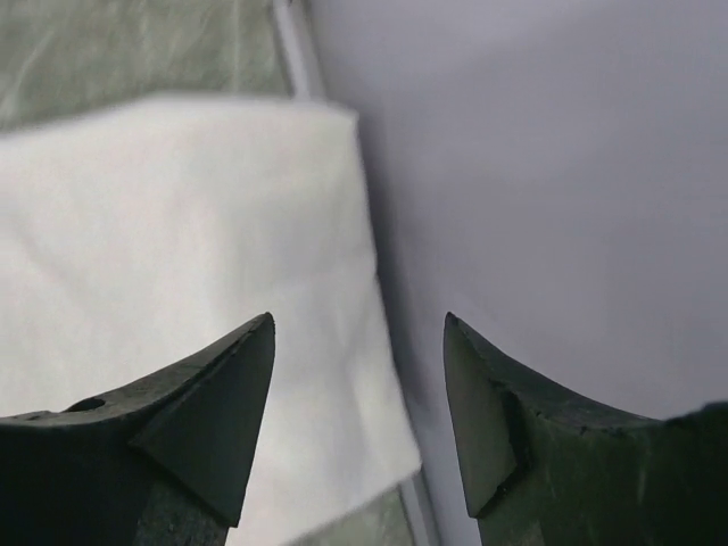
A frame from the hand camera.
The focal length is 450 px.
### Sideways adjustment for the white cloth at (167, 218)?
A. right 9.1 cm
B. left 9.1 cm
B.

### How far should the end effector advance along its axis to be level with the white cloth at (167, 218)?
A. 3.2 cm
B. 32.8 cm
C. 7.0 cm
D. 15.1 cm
C.

